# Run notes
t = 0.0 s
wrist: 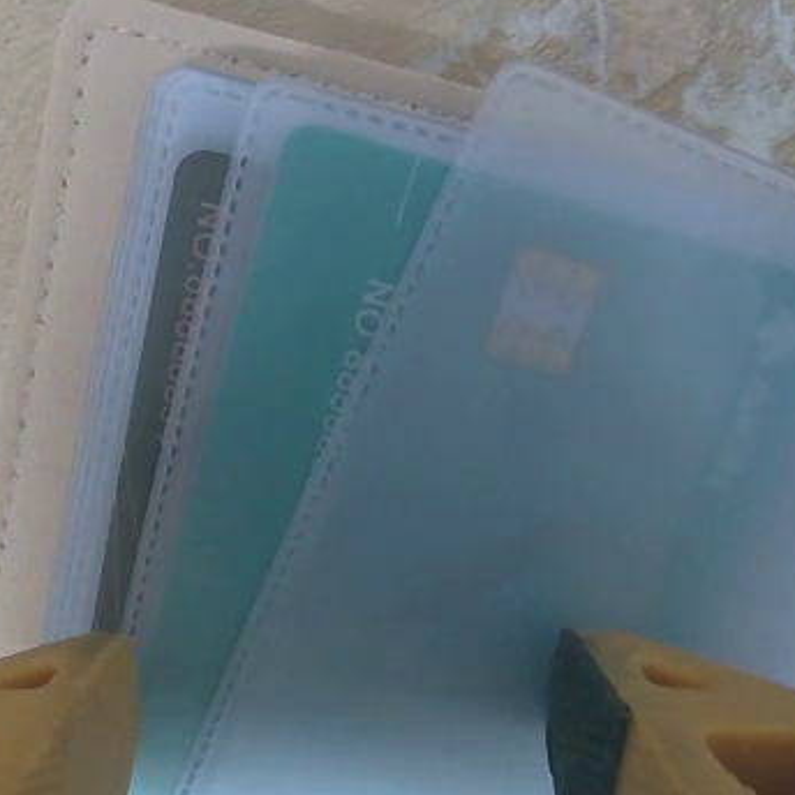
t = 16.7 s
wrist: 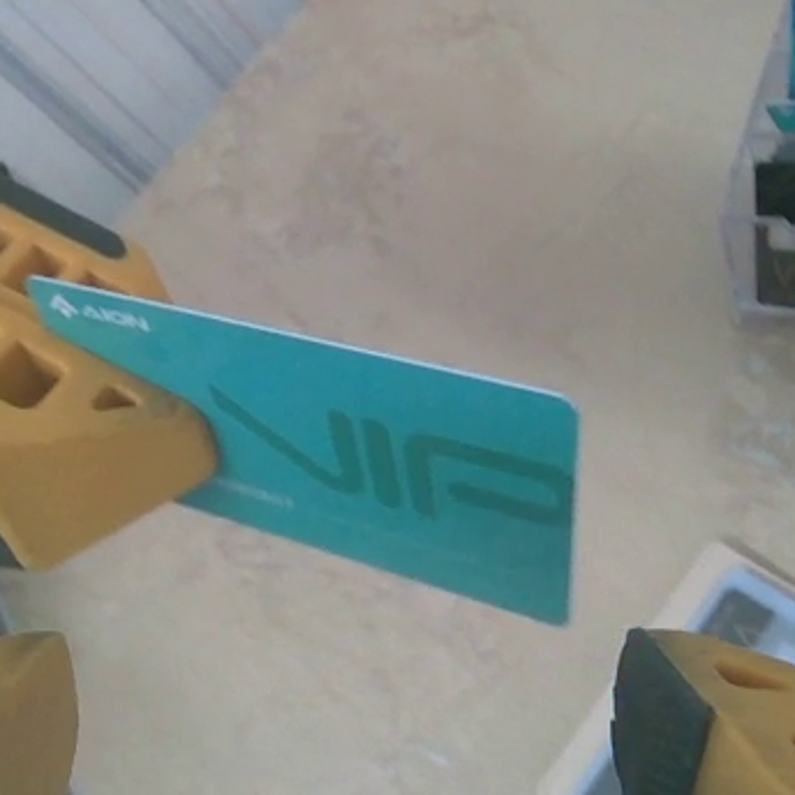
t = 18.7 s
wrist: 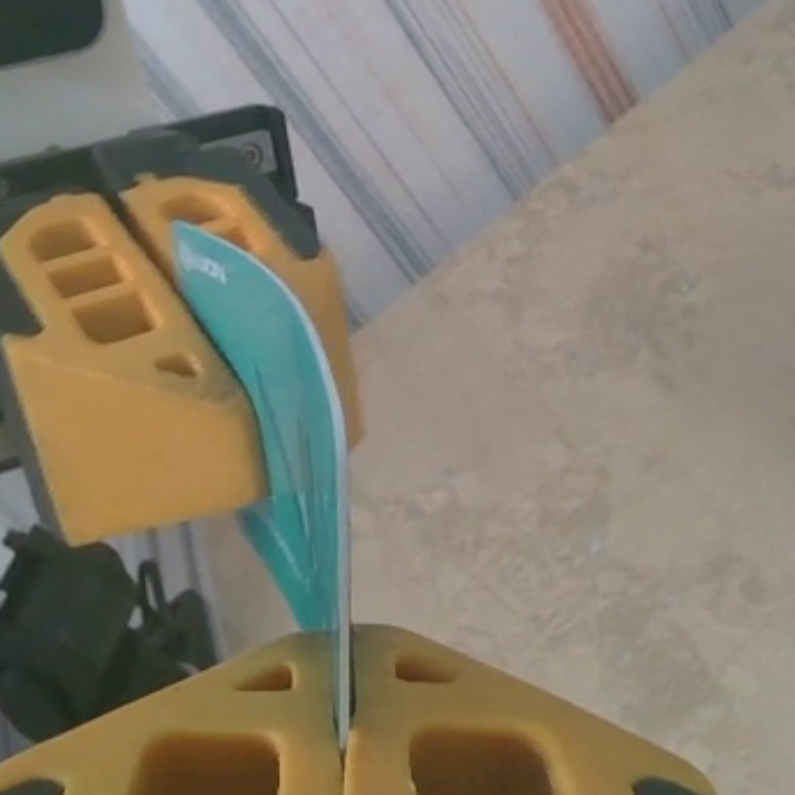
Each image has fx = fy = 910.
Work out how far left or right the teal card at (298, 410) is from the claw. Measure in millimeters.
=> left 6 millimetres
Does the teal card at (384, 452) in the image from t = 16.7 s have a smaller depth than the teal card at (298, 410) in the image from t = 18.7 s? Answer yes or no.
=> no
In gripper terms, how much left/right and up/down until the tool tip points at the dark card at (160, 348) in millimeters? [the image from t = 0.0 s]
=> left 19 millimetres, up 31 millimetres
